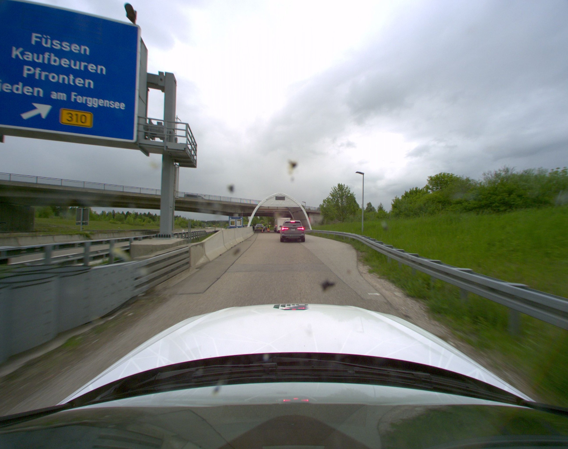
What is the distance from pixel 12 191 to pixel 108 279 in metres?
47.3

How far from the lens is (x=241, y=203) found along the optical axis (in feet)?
176

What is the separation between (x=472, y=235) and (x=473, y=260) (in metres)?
2.45

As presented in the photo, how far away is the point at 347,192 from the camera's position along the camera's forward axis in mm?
51832

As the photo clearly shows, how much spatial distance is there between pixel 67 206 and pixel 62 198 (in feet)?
33.9

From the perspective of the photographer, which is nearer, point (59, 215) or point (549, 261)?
point (549, 261)

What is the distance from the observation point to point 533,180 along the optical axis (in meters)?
14.6

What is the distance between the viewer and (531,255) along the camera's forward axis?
5.28 metres

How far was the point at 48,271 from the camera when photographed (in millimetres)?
3151

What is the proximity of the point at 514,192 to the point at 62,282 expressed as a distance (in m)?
22.0

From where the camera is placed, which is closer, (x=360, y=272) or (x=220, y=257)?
(x=360, y=272)

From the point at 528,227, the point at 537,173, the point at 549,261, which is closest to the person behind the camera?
the point at 549,261

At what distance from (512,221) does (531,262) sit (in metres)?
4.35

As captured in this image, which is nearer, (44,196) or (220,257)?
(220,257)

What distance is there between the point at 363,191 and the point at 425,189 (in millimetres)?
17523

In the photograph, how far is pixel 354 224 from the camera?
81.1ft

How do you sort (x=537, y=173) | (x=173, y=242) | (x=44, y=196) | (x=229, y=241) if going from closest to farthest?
(x=173, y=242)
(x=229, y=241)
(x=537, y=173)
(x=44, y=196)

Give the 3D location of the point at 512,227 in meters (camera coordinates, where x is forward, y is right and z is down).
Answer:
(7.24, 7.64, 0.14)

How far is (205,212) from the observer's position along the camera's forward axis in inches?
2265

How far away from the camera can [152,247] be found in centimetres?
848

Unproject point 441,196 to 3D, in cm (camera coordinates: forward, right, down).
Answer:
(2352, 1702, -291)

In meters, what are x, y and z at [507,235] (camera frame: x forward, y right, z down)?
(6.69, 6.92, 0.37)

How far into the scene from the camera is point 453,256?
6.56 m
